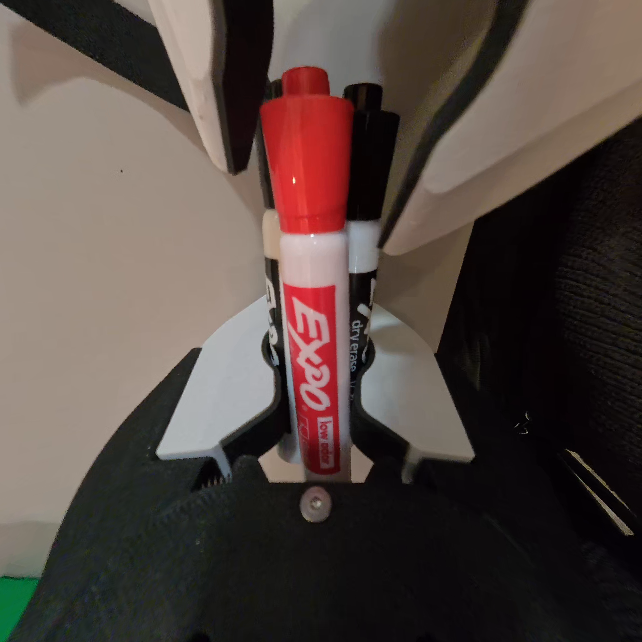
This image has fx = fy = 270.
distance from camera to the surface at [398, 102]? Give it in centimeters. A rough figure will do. The camera is separated from the surface at [398, 102] by 12 cm.
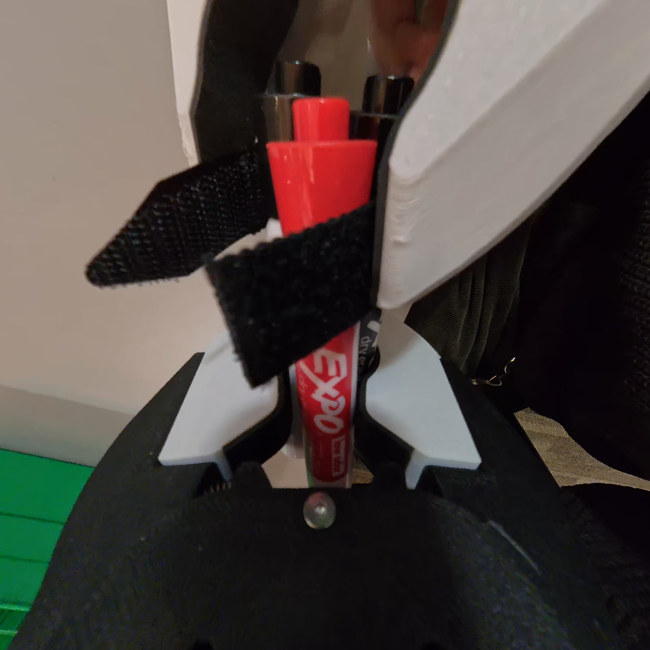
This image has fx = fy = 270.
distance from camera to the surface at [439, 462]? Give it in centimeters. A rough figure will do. The camera is separated from the surface at [439, 462] by 6 cm.
